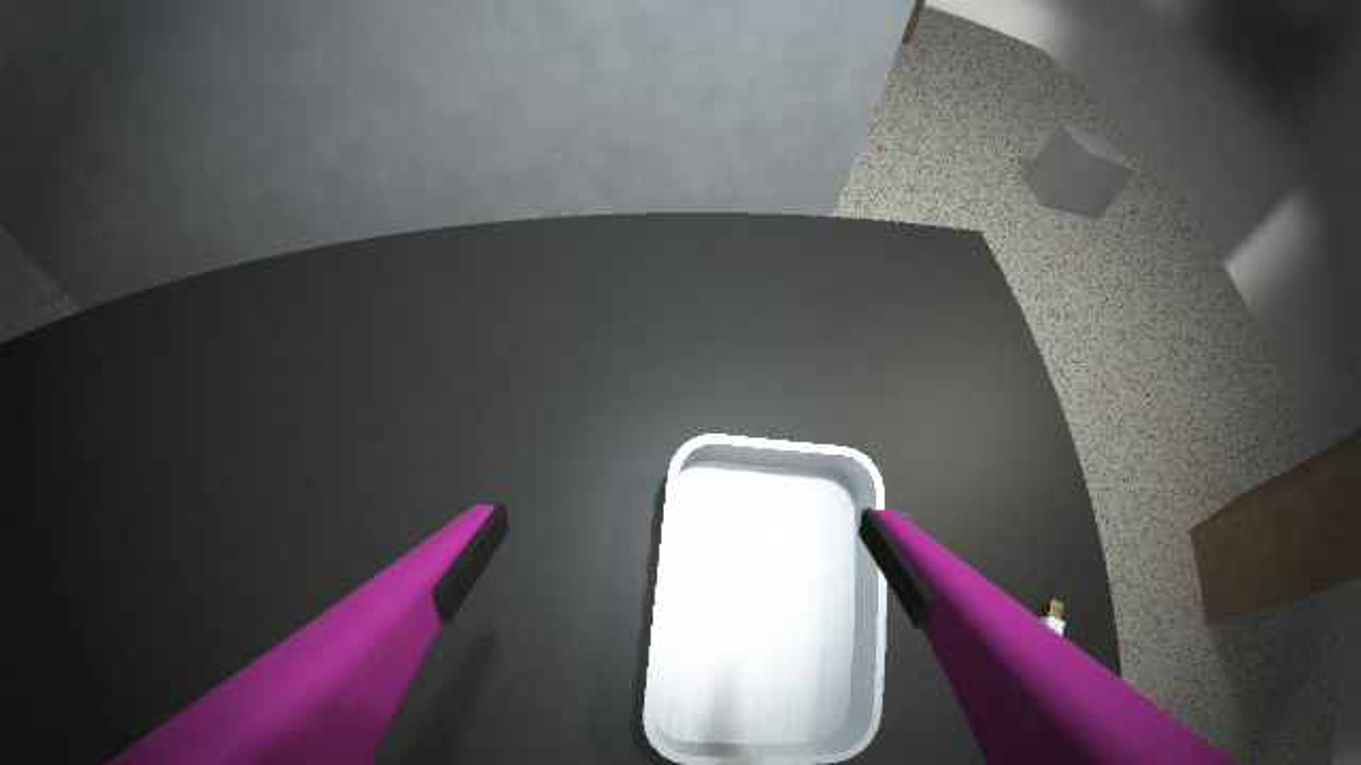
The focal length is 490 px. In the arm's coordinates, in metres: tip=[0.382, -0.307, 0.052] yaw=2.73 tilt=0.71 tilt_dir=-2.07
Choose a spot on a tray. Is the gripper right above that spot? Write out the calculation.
Tray: at (766, 606)
Spot straight below the gripper: (665, 567)
Offset right in the image ~ 0.051 m
Offset up in the image ~ -0.017 m
Image right, in the arm's axes = (cos(yaw), sin(yaw)) = (cos(2.73), sin(2.73)) = (-0.916, 0.400)
Image up, in the arm's axes = (-sin(yaw), cos(yaw)) = (-0.400, -0.916)
Move = offset right * image right + offset up * image up = 0.051 * (-0.916, 0.400) + (-0.017) * (-0.400, -0.916) = (-0.040, 0.036) m
Goal = tip + move = (0.382, -0.307) + (-0.040, 0.036) = (0.342, -0.271) m
Distance to move = sqrt((-0.040)**2 + 0.036**2) = 0.054 m
Lined up (within 0.02 m)? 0.054 >= 0.02, so no
